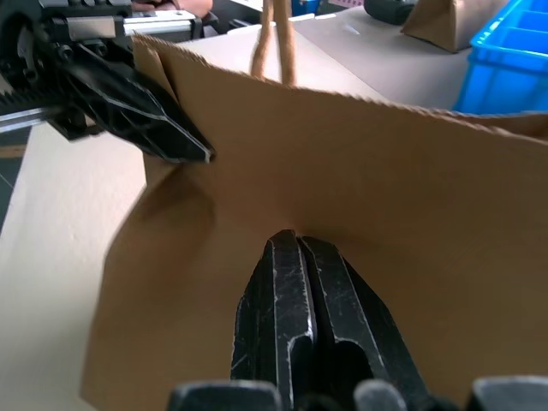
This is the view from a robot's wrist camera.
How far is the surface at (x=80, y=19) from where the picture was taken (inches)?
5.1
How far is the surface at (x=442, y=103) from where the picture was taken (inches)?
13.3
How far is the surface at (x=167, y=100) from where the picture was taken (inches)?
4.8
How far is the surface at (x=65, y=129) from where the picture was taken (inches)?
6.1
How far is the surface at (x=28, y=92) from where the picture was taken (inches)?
5.5
